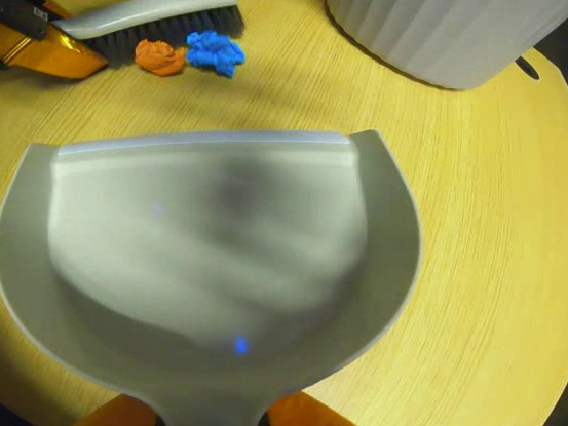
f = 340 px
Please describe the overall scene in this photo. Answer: A pale grey dustpan is held above a yellowish wood-grain surface, with orange gripper parts visible at the bottom edge. Beyond it lie two small crumpled pieces, one orange and one blue, next to a brush that is near another orange gripper part. A light-coloured ribbed container stands at the upper right.
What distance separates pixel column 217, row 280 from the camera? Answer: Somewhere near 16.5cm.
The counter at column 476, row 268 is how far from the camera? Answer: It's roughly 21.2cm from the lens.
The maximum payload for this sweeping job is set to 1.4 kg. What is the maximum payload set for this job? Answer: 1.4 kg
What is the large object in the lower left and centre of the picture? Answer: A grey dustpan
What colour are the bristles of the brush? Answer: The bristles of the brush are black.
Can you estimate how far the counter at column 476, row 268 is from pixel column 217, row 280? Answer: It comes to 18.6cm.
